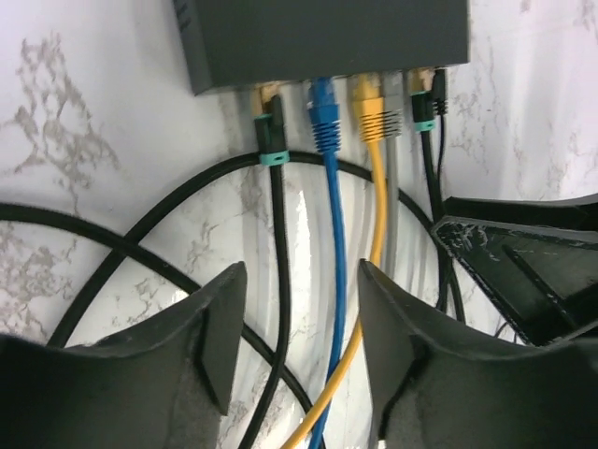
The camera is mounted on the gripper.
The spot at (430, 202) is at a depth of 9.3 inches.
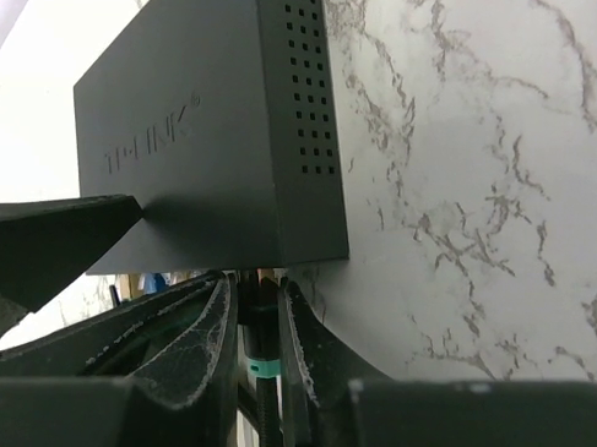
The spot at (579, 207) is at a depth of 3.7 inches.
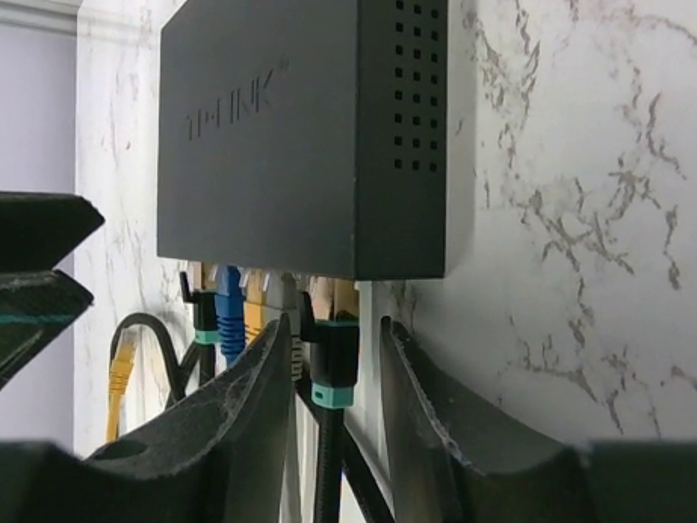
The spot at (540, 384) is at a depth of 4.5 inches.
